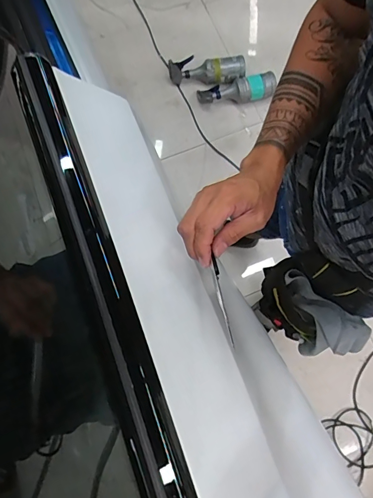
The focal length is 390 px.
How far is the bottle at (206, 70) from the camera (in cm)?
158.1
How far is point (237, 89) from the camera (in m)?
1.522
